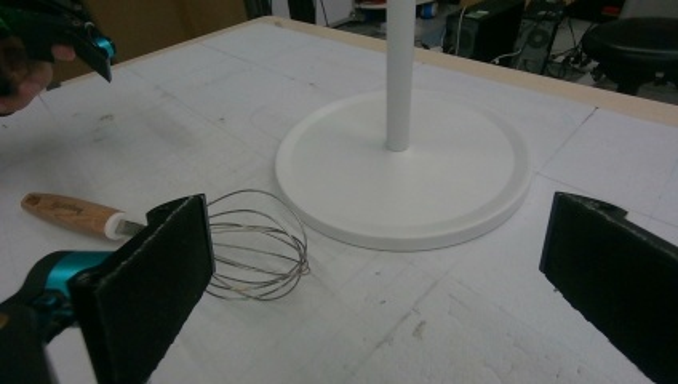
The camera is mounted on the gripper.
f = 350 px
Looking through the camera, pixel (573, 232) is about 3.1 inches away.
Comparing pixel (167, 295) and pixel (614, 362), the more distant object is pixel (614, 362).
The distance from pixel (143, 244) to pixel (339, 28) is 108.5 inches.
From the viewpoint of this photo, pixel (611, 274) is 2.8 inches away.
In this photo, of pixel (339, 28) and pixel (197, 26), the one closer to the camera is pixel (197, 26).
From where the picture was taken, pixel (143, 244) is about 2.5 inches away.
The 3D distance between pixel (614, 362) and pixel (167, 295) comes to 7.8 inches.
